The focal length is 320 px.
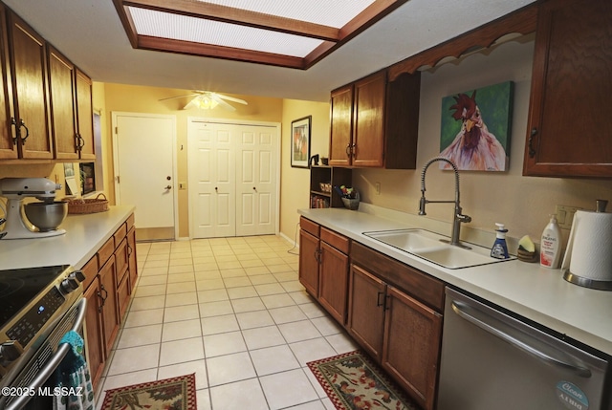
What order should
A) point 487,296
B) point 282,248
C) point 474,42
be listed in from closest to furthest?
point 487,296 < point 474,42 < point 282,248

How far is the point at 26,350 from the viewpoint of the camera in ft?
3.16

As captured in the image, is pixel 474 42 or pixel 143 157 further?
pixel 143 157

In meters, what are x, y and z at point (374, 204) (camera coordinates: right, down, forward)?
(0.67, -0.01, 3.15)

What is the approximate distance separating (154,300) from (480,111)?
3148mm

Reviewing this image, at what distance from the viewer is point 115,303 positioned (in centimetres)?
233

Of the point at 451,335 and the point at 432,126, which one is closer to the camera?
the point at 451,335

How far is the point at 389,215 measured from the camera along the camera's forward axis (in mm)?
2869

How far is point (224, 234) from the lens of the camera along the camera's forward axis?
5715mm

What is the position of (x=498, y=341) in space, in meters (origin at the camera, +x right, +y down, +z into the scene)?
(0.75, 0.53, 1.26)

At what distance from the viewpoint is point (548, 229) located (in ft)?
4.97

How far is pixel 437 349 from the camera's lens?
1.55 m

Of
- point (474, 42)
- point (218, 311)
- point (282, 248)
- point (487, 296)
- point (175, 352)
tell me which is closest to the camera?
point (487, 296)

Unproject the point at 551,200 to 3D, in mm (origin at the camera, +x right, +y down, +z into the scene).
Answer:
(1252, -24, 1650)

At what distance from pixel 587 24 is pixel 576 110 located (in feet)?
1.04

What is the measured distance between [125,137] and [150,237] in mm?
1644

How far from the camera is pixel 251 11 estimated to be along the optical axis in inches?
69.3

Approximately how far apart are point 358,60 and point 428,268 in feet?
4.99

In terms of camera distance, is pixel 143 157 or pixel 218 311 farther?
pixel 143 157

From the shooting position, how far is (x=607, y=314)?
1.07 meters

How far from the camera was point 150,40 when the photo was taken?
2.07 meters

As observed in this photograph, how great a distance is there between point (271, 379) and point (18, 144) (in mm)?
1916

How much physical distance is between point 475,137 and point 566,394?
1.45 metres
